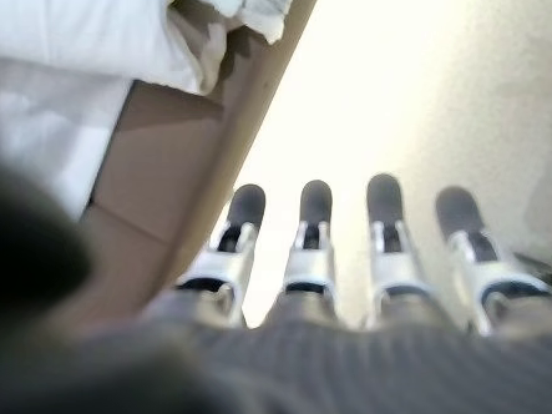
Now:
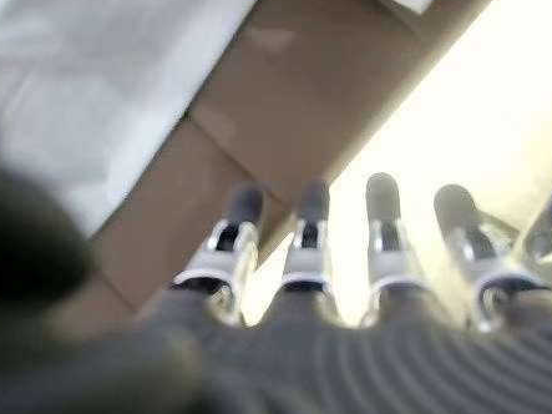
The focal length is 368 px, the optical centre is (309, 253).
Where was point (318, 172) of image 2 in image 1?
[184, 234]
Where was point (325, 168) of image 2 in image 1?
[188, 230]
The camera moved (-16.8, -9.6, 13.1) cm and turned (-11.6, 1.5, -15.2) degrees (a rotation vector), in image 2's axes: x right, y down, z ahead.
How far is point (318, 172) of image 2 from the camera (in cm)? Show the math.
In image 1: (184, 234)
Lens distortion: small
Without the rotation = (184, 234) rotated by (11.6, -1.5, 15.2) degrees = (188, 122)
Parallax in x = 188 - 318 = -130 px
Pixels from centre = 188 - 309 = -121 px
Depth = (focal length * move right - pixels from centre * move ahead) / parallax = (368 * (-16.8) - (-121) * 13.1) / (-130) = (-6182.4 - (-1585.1)) / (-130) = -4597.3 / (-130) = 35.4 cm
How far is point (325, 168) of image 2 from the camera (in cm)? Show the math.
In image 1: (188, 230)
Lens distortion: small
Without the rotation = (188, 230) rotated by (11.6, -1.5, 15.2) degrees = (193, 119)
Parallax in x = 193 - 325 = -132 px
Pixels from centre = 193 - 309 = -116 px
Depth = (focal length * move right - pixels from centre * move ahead) / parallax = (368 * (-16.8) - (-116) * 13.1) / (-132) = (-6182.4 - (-1519.6)) / (-132) = -4662.8 / (-132) = 35.3 cm
